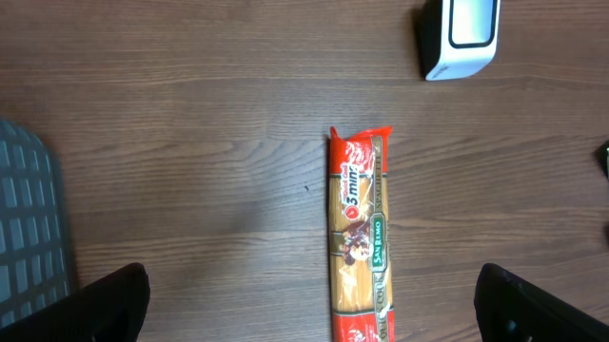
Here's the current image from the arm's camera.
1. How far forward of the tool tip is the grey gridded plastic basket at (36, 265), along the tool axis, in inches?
5.7 inches
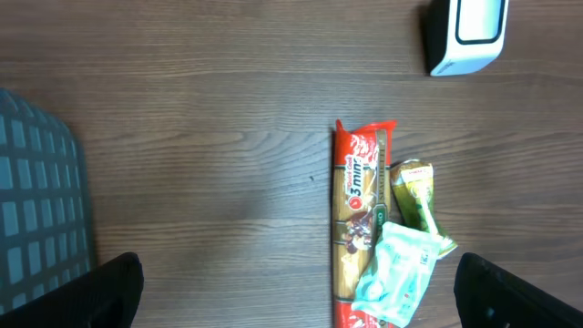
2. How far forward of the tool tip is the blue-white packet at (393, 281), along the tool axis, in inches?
8.0 inches
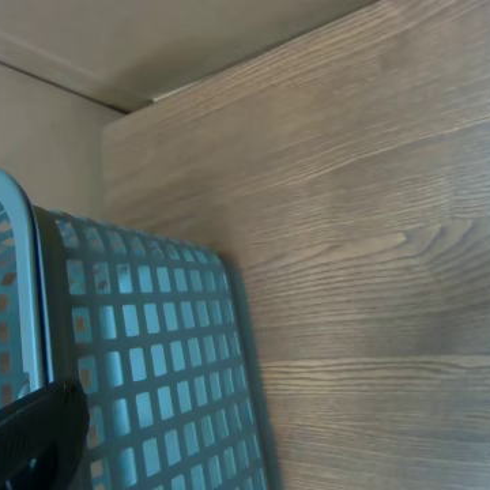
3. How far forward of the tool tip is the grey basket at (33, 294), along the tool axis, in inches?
6.7 inches
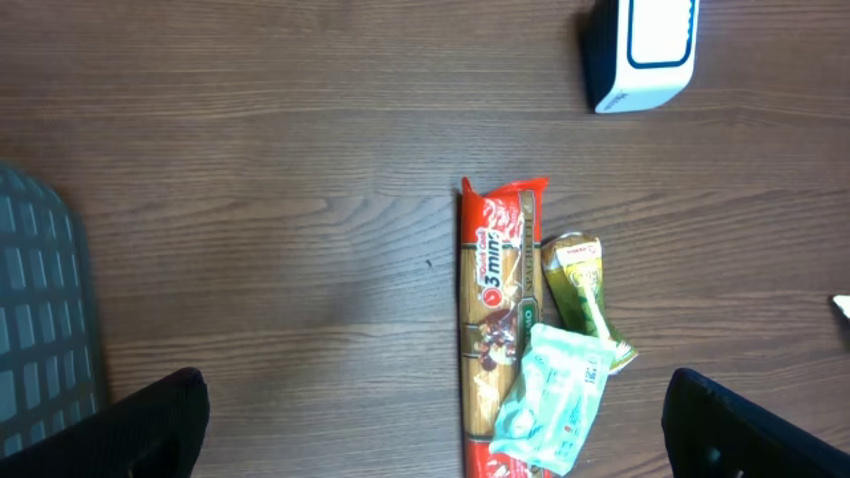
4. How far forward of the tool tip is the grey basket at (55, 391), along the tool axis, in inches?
5.6 inches
